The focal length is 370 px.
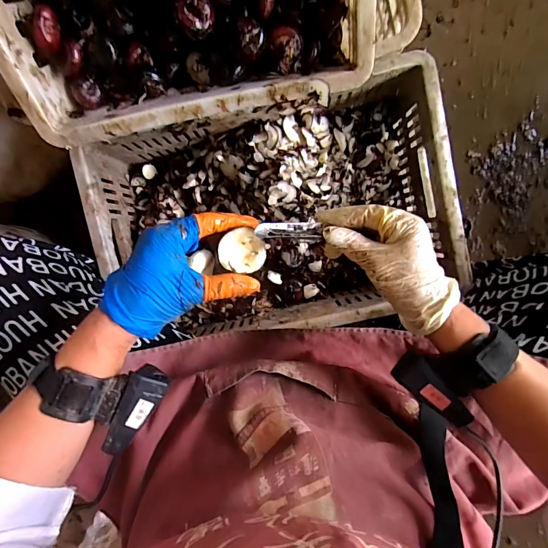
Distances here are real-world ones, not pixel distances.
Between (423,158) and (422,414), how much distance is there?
336 millimetres

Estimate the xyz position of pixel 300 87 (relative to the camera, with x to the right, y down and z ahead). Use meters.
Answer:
(0.026, -0.185, 0.364)

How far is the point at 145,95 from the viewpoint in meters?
0.392

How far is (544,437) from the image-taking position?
27.6 centimetres

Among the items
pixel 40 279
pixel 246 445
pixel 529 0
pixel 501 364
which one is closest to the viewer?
pixel 501 364

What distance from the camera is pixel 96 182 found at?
0.486 metres

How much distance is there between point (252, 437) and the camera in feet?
1.079

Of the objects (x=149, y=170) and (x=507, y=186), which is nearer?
(x=149, y=170)

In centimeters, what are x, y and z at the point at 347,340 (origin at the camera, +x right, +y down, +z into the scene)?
(8.7, 7.9, 43.5)

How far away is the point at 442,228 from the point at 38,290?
1.581 ft

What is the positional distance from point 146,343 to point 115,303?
145mm

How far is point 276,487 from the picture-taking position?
29.1 centimetres

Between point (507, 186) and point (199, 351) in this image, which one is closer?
point (199, 351)

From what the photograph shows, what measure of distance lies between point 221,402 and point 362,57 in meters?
0.358

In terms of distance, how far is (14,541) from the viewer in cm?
24.9

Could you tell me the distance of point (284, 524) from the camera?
0.231 metres

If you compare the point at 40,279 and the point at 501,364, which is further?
the point at 40,279

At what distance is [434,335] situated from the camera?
0.304 meters

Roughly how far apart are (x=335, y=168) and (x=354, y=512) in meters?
0.428

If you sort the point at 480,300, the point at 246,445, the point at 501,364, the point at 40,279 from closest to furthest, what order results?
the point at 501,364 → the point at 246,445 → the point at 40,279 → the point at 480,300

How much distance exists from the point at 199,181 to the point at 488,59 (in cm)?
61.3

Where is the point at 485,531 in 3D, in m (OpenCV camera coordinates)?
(0.217, 0.264, 0.376)

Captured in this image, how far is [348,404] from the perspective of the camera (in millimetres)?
353
